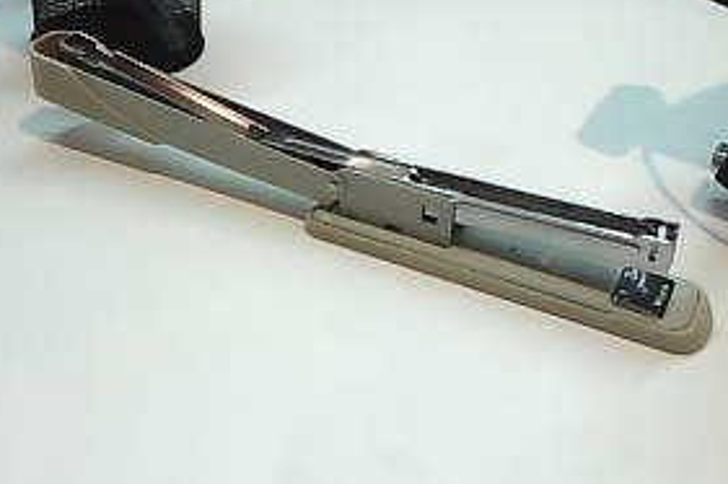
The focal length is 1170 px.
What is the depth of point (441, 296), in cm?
44.4
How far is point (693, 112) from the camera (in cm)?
59.8
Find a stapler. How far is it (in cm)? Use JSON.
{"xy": [586, 265], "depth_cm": 44.5}
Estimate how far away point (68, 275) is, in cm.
43.0
